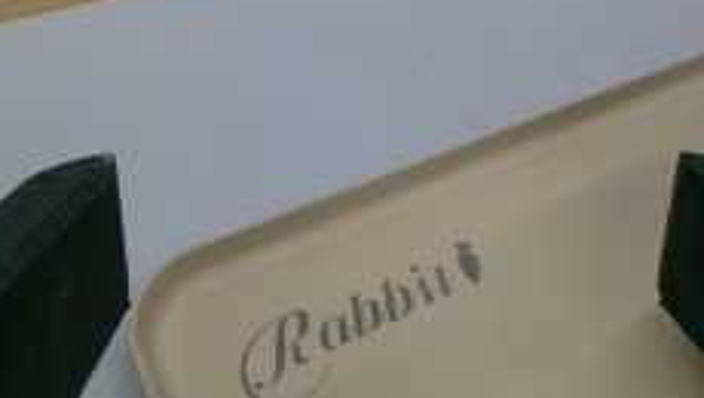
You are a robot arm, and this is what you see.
Q1. How far from the camera would you say pixel column 524, row 255 is? Reply in plain English.
A1. Looks like 264 millimetres.

Q2. Need to know the nearer one: pixel column 506, row 310 or pixel column 127, row 139. Reply in plain English.
A2. Pixel column 506, row 310, it seems.

Q3. Find the depth of pixel column 105, row 249. Reply in plain English.
A3. Roughly 91 millimetres from the viewpoint.

Q4. Find out if pixel column 613, row 368 is farther than 100 millimetres from the camera
A4. yes

Q5. Find the depth of pixel column 359, row 215. Reply in plain English.
A5. I'd say 277 millimetres.

Q6. For this image, is pixel column 393, row 221 less than 200 millimetres away from the camera?
A6. no

Q7. How far do you reckon pixel column 359, row 215 is from pixel column 613, row 368? Reply in plain English.
A7. Somewhere around 109 millimetres.

Q8. How far is pixel column 524, row 255 from pixel column 105, row 249? Reply in plain English.
A8. Around 201 millimetres, point to point.

